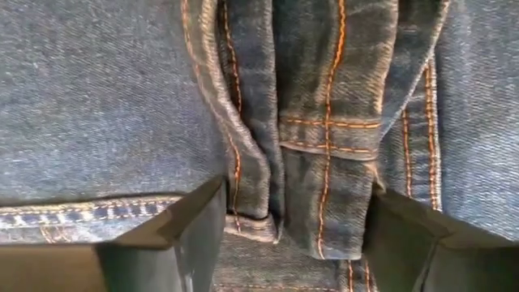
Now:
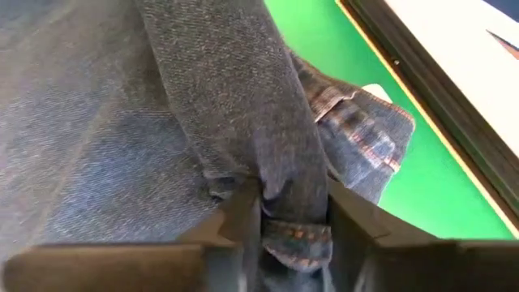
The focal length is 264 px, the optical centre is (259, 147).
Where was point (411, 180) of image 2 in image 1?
out of view
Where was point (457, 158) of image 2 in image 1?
out of view
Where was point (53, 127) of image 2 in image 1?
out of view
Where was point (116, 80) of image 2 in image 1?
out of view
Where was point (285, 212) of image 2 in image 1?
moved
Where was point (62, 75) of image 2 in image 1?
out of view
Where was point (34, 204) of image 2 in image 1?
out of view
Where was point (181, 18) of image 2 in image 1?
out of view
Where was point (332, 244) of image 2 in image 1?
on the gripper
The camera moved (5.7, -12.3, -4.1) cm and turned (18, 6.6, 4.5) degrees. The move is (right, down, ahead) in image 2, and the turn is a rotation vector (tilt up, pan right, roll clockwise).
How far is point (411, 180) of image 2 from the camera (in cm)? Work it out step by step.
In image 1: out of view, so can't triangulate
Estimated depth ≈ 21.6 cm
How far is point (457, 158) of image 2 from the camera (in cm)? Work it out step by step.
In image 1: out of view, so can't triangulate
Estimated depth ≈ 21.8 cm
